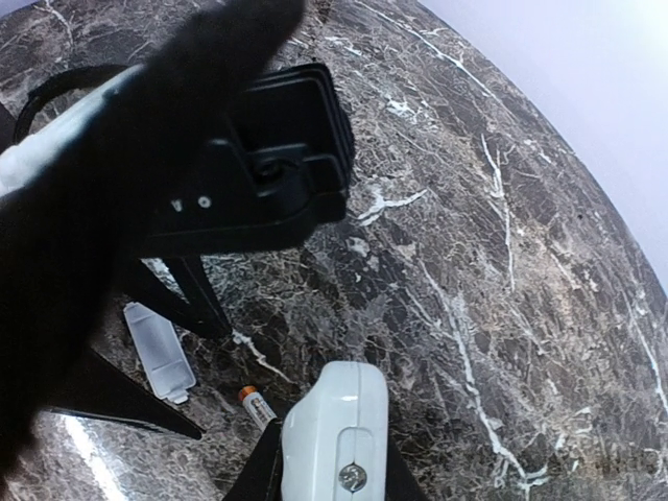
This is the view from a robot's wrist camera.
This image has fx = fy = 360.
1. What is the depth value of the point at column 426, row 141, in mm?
about 303 mm
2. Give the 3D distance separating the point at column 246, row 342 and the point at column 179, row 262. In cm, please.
about 8.0 cm
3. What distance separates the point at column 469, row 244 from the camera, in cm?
about 26.4 cm
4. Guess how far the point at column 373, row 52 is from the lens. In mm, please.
about 349 mm
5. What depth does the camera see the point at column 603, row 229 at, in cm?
about 33.7 cm
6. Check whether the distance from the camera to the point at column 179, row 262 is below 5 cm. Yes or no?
no
